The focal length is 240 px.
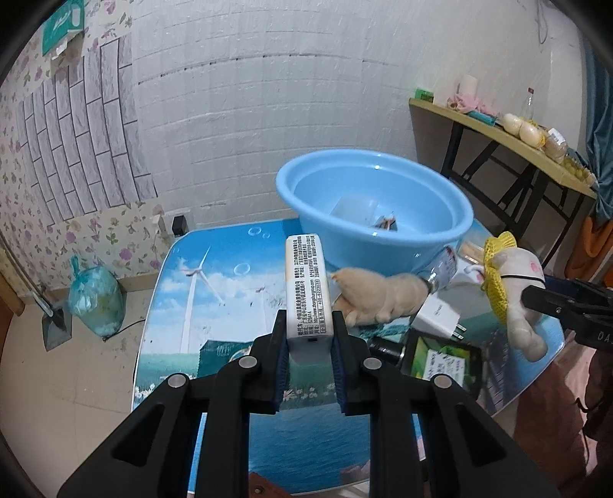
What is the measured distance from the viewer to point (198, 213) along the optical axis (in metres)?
0.760

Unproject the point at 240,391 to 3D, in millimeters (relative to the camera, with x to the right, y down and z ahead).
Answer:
(-21, 42, 63)

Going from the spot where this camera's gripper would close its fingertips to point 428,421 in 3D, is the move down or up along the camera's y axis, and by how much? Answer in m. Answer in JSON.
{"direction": "down", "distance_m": 0.020}

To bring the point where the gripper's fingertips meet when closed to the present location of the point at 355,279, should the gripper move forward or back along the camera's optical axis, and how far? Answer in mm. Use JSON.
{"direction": "forward", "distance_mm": 50}

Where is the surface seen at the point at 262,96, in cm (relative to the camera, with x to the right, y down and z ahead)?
(-13.2, -46.0, 55.4)

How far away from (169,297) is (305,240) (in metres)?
0.216

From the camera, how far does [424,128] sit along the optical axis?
0.715 metres

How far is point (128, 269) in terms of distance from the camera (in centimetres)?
82.5

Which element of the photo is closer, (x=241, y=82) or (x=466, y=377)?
(x=466, y=377)

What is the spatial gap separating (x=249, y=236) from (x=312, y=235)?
8.82 inches

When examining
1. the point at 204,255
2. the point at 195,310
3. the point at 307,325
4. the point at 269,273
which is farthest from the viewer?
the point at 204,255

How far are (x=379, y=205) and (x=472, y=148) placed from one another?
2.045 feet

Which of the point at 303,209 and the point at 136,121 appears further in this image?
the point at 136,121

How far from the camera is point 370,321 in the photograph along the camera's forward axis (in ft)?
0.614

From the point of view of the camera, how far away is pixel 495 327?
0.709ft

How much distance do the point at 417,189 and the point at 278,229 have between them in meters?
0.233

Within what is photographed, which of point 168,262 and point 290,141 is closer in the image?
point 168,262

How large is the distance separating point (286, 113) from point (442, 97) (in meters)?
0.597

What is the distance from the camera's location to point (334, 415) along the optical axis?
0.535 feet

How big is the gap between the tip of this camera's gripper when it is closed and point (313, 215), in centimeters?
10.5

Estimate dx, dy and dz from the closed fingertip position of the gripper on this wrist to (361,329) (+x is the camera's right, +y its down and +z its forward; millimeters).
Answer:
(54, 39, 94)

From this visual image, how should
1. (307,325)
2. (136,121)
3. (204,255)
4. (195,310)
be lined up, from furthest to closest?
(136,121) → (204,255) → (195,310) → (307,325)

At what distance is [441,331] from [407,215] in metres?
0.220

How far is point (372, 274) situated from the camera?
192 millimetres

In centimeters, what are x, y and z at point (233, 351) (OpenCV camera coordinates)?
(-7.0, 9.0, 20.1)

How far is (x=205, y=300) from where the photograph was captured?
0.252 metres

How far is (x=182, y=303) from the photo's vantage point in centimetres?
24.6
